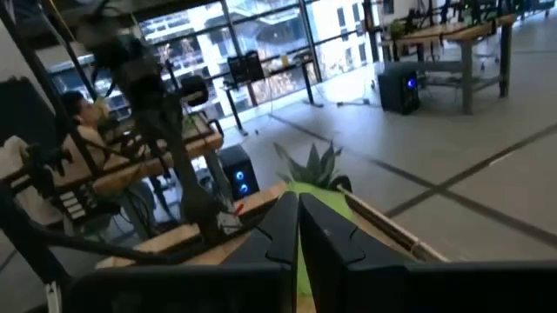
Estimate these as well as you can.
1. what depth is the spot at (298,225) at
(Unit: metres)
0.08 m.
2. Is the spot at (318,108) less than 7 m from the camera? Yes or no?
Yes.
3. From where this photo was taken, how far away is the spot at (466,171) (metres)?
2.20 m.
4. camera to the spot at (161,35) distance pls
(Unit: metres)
4.33 m.
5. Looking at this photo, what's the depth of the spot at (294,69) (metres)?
4.93 m.
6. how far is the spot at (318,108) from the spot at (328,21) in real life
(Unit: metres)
1.46 m.
